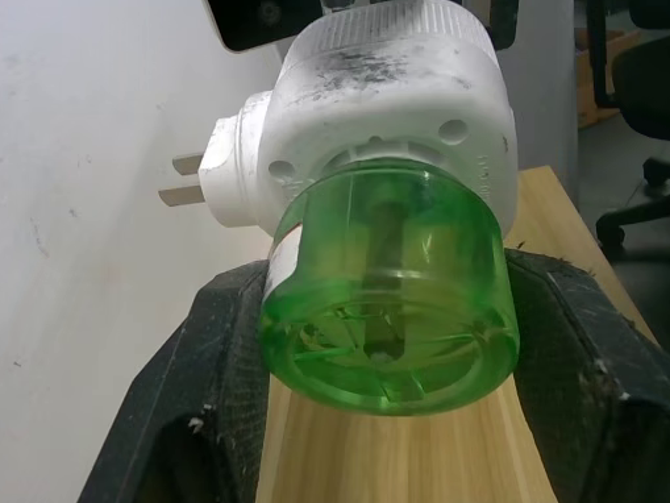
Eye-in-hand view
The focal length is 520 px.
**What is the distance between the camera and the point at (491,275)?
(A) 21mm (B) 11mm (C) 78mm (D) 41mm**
C

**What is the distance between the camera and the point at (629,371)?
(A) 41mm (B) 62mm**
B

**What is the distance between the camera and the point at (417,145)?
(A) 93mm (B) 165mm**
A

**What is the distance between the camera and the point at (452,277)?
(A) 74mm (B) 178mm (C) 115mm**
A

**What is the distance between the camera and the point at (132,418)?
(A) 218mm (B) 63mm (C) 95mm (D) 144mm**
B

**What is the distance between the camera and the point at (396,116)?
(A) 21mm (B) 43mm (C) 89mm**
C

